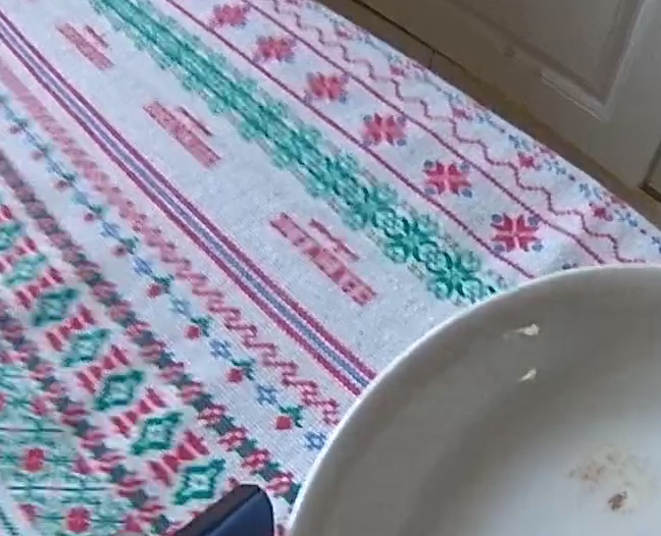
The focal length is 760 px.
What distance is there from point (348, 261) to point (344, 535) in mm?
95

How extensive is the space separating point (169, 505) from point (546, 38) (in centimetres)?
76.1

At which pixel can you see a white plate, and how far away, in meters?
(568, 470), 0.165 meters

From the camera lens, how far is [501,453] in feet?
0.534

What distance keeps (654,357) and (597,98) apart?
70.2 centimetres

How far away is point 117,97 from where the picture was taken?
26.4 cm

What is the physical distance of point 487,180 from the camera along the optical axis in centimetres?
23.7

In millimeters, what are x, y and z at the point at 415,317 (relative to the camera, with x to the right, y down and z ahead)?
(23, 14, 209)

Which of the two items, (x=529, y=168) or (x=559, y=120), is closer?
(x=529, y=168)

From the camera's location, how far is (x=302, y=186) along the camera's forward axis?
238mm

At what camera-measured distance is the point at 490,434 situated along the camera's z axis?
163mm

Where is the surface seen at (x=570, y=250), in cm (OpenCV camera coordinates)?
(7.2, -0.6, 22.1)

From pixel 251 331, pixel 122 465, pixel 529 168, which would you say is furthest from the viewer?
pixel 529 168

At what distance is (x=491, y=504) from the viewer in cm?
15.9

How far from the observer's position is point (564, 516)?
0.161 m

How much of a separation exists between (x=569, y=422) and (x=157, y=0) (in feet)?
0.760

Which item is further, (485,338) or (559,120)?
(559,120)

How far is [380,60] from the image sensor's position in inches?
10.74
